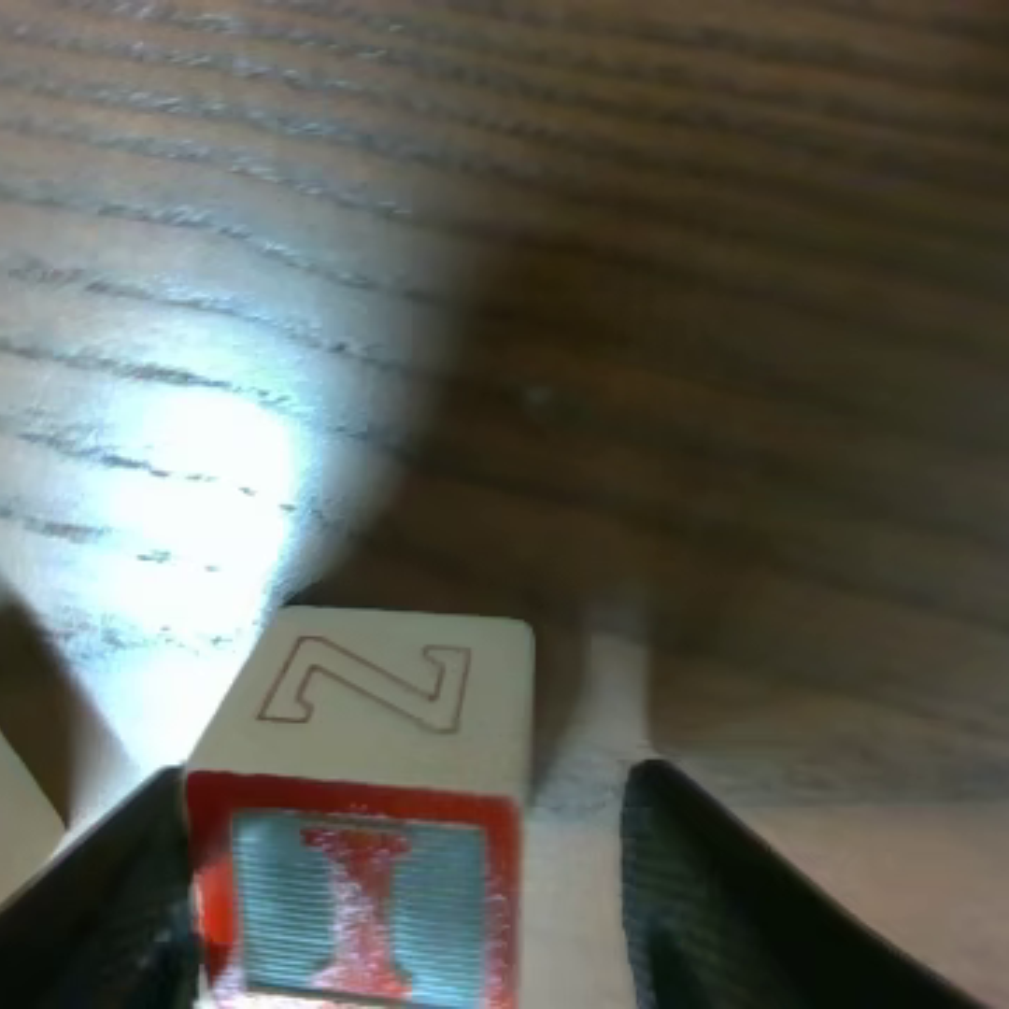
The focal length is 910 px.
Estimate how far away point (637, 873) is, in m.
0.084
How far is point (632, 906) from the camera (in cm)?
8.6
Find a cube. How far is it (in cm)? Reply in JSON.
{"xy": [360, 766], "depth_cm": 7.9}
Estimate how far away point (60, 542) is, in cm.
10.8
